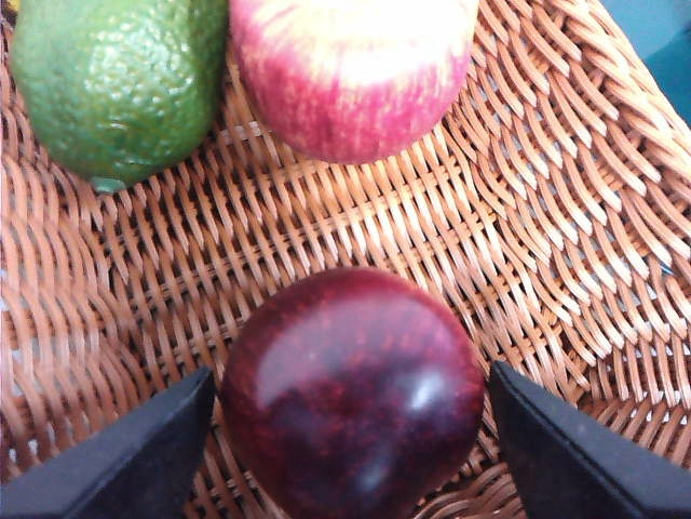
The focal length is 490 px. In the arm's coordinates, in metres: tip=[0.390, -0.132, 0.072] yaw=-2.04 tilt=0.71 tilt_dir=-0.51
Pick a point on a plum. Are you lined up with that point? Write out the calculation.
Plum: at (352, 396)
Where the gripper would land if it went straight down: (357, 378)
Error right in the image ≈ -0.002 m
Error up in the image ≈ -0.007 m
Image right, in the arm's axes = (cos(yaw), sin(yaw)) = (cos(-2.04), sin(-2.04)) = (-0.452, -0.892)
Image up, in the arm's axes = (-sin(yaw), cos(yaw)) = (0.892, -0.452)
Move = error right · image right + error up · image up = -0.002 · (-0.452, -0.892) + (-0.007) · (0.892, -0.452) = (-0.005, 0.005) m
Target = tip + move = (0.390, -0.132) + (-0.005, 0.005) = (0.385, -0.127) m
Distance to move = √((-0.005)² + 0.005²) = 0.007 m
Lined up (within 0.02 m)? 0.007 < 0.02, so yes
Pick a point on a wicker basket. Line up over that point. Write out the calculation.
Wicker basket: at (518, 217)
Where the gripper would land if it went straight down: (357, 378)
Error right in the image ≈ 0.057 m
Error up in the image ≈ 0.057 m
Image right, in the arm's axes = (cos(yaw), sin(yaw)) = (cos(-2.04), sin(-2.04)) = (-0.452, -0.892)
Image up, in the arm's axes = (-sin(yaw), cos(yaw)) = (0.892, -0.452)
Move = error right · image right + error up · image up = 0.057 · (-0.452, -0.892) + 0.057 · (0.892, -0.452) = (0.025, -0.077) m
Target = tip + move = (0.390, -0.132) + (0.025, -0.077) = (0.415, -0.209) m
Distance to move = √(0.025² + (-0.077)²) = 0.081 m
Lined up before moving (within 0.02 m)? 0.081 ≥ 0.02, so no
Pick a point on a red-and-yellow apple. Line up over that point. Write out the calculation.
Red-and-yellow apple: at (346, 75)
Where the gripper would land if it went straight down: (357, 378)
Error right in the image ≈ -0.004 m
Error up in the image ≈ 0.067 m
Image right, in the arm's axes = (cos(yaw), sin(yaw)) = (cos(-2.04), sin(-2.04)) = (-0.452, -0.892)
Image up, in the arm's axes = (-sin(yaw), cos(yaw)) = (0.892, -0.452)
Move = error right · image right + error up · image up = -0.004 · (-0.452, -0.892) + 0.067 · (0.892, -0.452) = (0.062, -0.027) m
Target = tip + move = (0.390, -0.132) + (0.062, -0.027) = (0.452, -0.159) m
Distance to move = √(0.062² + (-0.027)²) = 0.068 m
Lined up before moving (within 0.02 m)? 0.068 ≥ 0.02, so no
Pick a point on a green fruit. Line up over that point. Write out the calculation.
Green fruit: at (113, 82)
Where the gripper would land if it went straight down: (357, 378)
Error right in the image ≈ -0.063 m
Error up in the image ≈ 0.070 m
Image right, in the arm's axes = (cos(yaw), sin(yaw)) = (cos(-2.04), sin(-2.04)) = (-0.452, -0.892)
Image up, in the arm's axes = (-sin(yaw), cos(yaw)) = (0.892, -0.452)
Move = error right · image right + error up · image up = -0.063 · (-0.452, -0.892) + 0.070 · (0.892, -0.452) = (0.091, 0.025) m
Target = tip + move = (0.390, -0.132) + (0.091, 0.025) = (0.481, -0.107) m
Distance to move = √(0.091² + 0.025²) = 0.094 m
Lined up before moving (within 0.02 m)? 0.094 ≥ 0.02, so no
